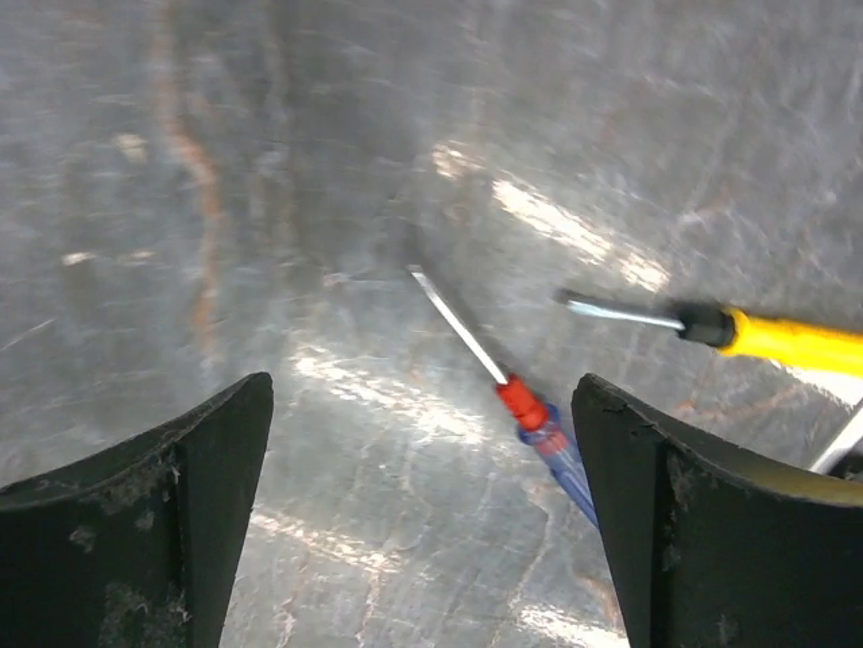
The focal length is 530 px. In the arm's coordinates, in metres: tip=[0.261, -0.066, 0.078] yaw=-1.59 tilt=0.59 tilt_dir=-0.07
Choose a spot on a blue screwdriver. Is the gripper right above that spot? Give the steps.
Blue screwdriver: pixel (537, 421)
Spot straight below the gripper: (416, 321)
Gap right in the image ≈ 0.048 m
Gap up in the image ≈ -0.040 m
Image right, in the arm's axes = (cos(yaw), sin(yaw)) = (cos(-1.59), sin(-1.59)) = (-0.019, -1.000)
Image up, in the arm's axes = (-sin(yaw), cos(yaw)) = (1.000, -0.019)
Move = gap right × image right + gap up × image up = 0.048 × (-0.019, -1.000) + (-0.040) × (1.000, -0.019) = (-0.041, -0.047) m
Target = tip + move = (0.261, -0.066) + (-0.041, -0.047) = (0.220, -0.113) m
Distance to move = √((-0.041)² + (-0.047)²) = 0.062 m
Lined up (within 0.02 m)? 0.062 ≥ 0.02, so no
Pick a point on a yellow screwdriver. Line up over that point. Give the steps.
Yellow screwdriver: pixel (789, 340)
Spot straight below the gripper: (416, 321)
Gap right in the image ≈ 0.148 m
Gap up in the image ≈ -0.007 m
Image right, in the arm's axes = (cos(yaw), sin(yaw)) = (cos(-1.59), sin(-1.59)) = (-0.019, -1.000)
Image up, in the arm's axes = (-sin(yaw), cos(yaw)) = (1.000, -0.019)
Move = gap right × image right + gap up × image up = 0.148 × (-0.019, -1.000) + (-0.007) × (1.000, -0.019) = (-0.010, -0.148) m
Target = tip + move = (0.261, -0.066) + (-0.010, -0.148) = (0.251, -0.214) m
Distance to move = √((-0.010)² + (-0.148)²) = 0.148 m
Lined up already (within 0.02 m)? 0.148 ≥ 0.02, so no
